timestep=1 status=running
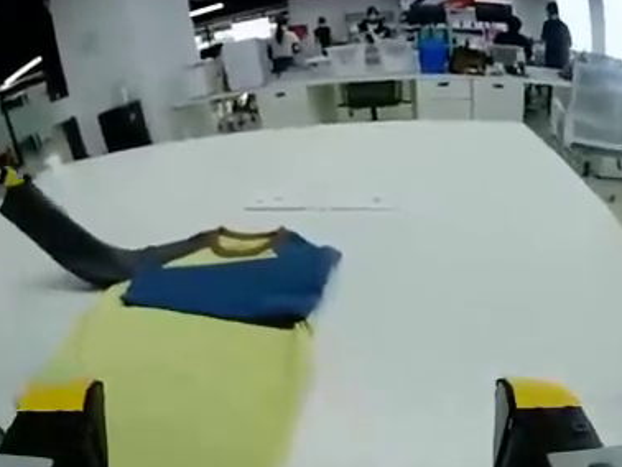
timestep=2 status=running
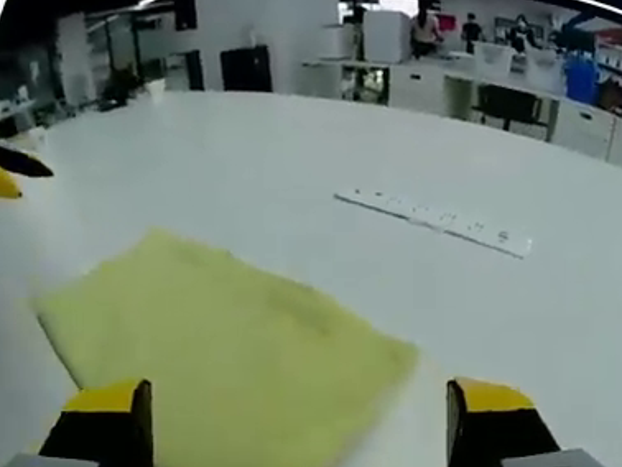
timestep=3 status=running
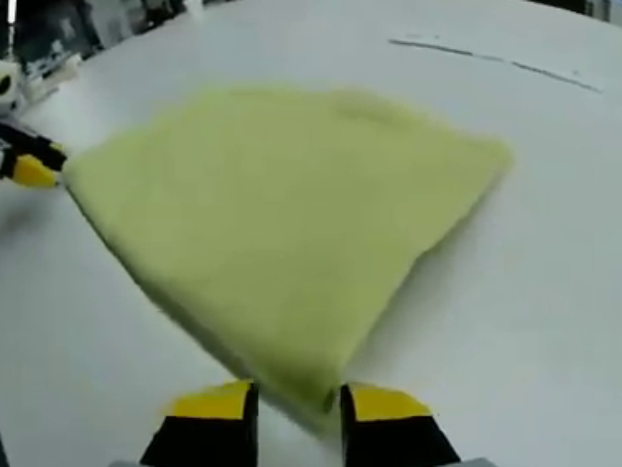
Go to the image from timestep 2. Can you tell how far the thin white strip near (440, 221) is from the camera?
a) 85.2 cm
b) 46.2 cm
b)
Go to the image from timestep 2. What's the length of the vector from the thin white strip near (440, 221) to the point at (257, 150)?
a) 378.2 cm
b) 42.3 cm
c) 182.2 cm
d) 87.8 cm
b)
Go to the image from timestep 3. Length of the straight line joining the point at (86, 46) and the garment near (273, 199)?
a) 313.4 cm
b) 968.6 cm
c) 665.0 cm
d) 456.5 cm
c)
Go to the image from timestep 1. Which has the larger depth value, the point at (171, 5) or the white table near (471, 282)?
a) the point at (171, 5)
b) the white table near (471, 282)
a)
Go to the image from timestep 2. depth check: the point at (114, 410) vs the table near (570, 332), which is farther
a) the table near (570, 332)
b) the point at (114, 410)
a)
